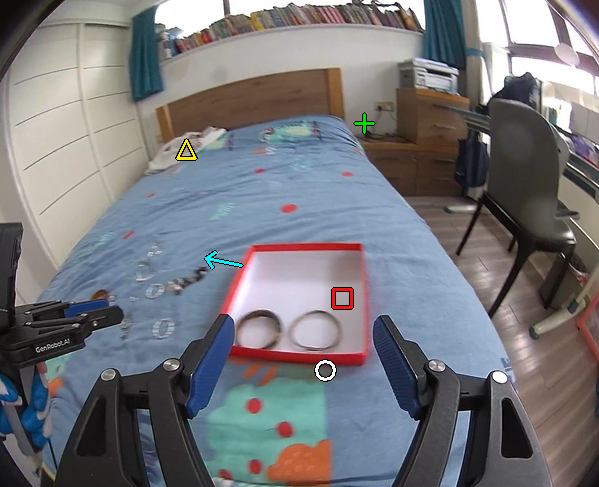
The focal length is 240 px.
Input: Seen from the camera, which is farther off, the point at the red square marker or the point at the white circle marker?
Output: the point at the red square marker
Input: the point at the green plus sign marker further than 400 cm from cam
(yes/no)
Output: no
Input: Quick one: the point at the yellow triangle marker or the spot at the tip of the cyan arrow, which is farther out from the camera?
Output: the point at the yellow triangle marker
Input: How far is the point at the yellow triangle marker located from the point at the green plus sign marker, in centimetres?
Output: 138.6 cm
